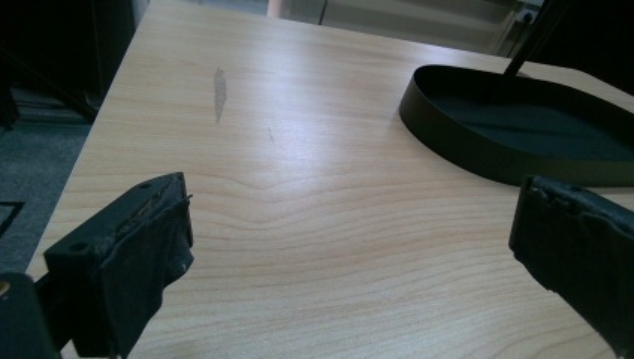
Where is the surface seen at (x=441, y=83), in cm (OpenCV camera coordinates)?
(13.0, -10.1, 33.7)

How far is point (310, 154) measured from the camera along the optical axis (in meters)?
0.217

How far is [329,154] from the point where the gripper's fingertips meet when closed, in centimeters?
11.2

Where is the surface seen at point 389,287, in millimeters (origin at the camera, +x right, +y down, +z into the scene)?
(33, 50, 150)

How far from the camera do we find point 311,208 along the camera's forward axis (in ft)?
0.586

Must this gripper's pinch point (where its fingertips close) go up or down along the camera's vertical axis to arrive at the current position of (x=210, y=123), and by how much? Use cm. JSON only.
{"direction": "up", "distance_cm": 4.0}

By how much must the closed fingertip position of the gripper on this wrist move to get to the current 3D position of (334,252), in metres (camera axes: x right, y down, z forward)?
(-0.002, 0.033, 0.047)

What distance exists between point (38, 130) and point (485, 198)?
141.4 cm

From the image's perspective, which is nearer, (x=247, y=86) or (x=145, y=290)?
(x=145, y=290)

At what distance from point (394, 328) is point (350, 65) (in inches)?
12.17

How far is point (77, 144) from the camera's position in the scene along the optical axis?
1.107m

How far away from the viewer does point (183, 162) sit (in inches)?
7.23

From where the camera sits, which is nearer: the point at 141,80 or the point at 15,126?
the point at 141,80

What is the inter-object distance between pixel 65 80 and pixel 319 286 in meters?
1.449

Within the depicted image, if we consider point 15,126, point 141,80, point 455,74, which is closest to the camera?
point 141,80

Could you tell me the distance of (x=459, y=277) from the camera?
6.47 inches

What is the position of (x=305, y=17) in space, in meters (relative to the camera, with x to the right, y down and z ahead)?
(-0.052, -0.736, 1.464)

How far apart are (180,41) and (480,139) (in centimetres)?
28.4

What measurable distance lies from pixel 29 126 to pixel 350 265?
1.423 metres

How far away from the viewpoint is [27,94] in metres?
1.159

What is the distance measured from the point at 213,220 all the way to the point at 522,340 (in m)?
0.152

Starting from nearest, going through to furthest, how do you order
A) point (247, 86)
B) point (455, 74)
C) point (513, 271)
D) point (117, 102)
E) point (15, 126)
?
point (513, 271) < point (117, 102) < point (247, 86) < point (455, 74) < point (15, 126)

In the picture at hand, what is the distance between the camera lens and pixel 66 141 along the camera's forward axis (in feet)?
3.636

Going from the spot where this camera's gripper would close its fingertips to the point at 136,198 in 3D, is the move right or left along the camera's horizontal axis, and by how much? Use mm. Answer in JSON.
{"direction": "left", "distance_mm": 50}

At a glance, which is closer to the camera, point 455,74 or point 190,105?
point 190,105

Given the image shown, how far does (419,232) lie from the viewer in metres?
0.183

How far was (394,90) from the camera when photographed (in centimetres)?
34.3
